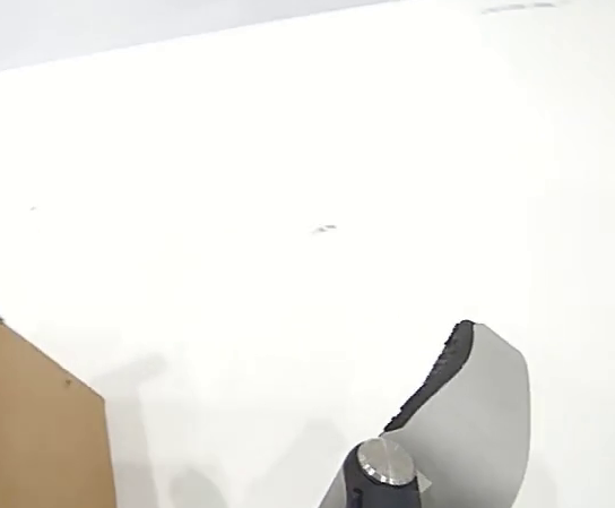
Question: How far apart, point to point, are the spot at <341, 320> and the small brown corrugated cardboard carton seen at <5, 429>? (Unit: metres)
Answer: approx 0.139 m

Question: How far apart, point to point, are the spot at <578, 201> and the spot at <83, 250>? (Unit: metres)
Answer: approx 0.230 m

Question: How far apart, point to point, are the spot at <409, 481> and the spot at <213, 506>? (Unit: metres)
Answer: approx 0.142 m

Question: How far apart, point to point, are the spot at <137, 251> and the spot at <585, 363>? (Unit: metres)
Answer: approx 0.197 m

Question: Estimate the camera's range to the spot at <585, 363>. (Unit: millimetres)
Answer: Roughly 211 mm.

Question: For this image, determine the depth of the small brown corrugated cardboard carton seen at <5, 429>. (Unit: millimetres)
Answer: Maybe 155 mm.

